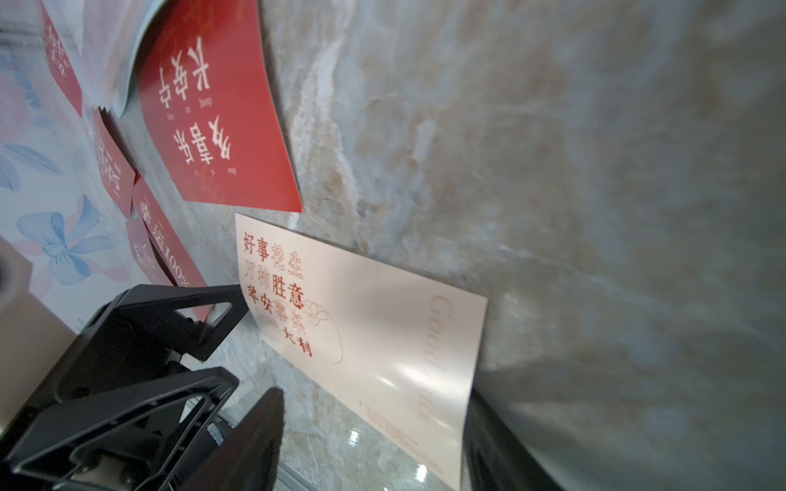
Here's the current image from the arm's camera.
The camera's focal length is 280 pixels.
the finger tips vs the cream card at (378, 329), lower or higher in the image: Lower.
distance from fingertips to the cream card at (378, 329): 3 centimeters.
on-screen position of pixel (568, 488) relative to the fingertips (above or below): Below.
